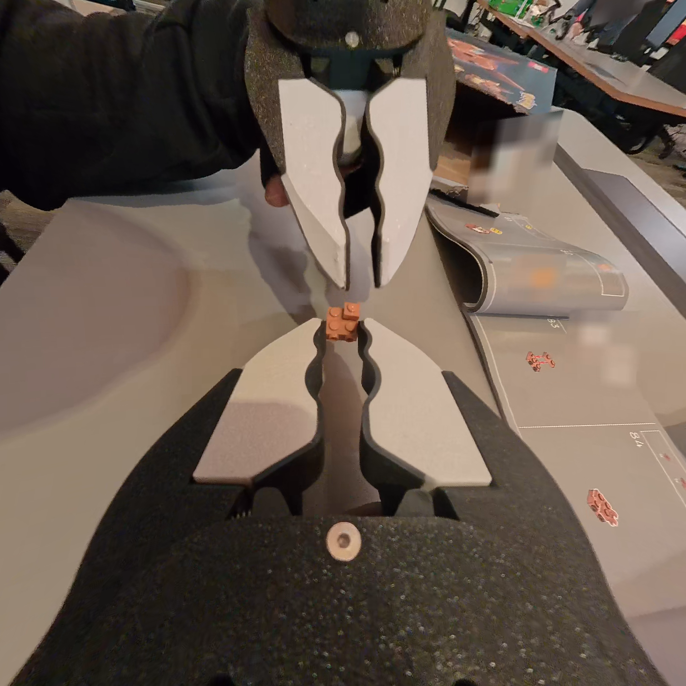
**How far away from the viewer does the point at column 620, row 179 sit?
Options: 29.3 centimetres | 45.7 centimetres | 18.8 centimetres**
45.7 centimetres

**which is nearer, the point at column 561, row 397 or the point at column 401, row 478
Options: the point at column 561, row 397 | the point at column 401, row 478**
the point at column 401, row 478

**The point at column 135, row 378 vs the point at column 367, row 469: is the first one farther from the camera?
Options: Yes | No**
Yes

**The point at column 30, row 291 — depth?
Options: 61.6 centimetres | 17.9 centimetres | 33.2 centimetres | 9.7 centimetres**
17.9 centimetres

